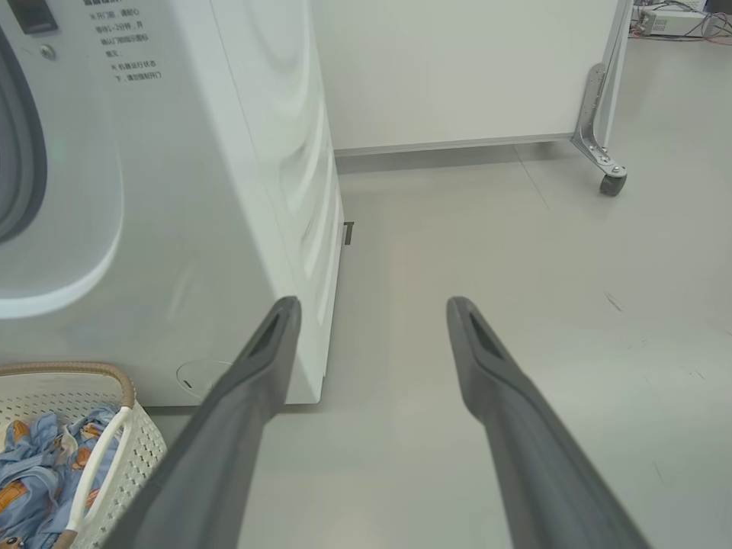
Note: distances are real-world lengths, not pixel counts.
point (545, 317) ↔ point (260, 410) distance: 59 centimeters
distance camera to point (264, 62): 32 centimeters
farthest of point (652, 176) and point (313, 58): point (652, 176)
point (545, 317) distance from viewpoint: 59 centimeters
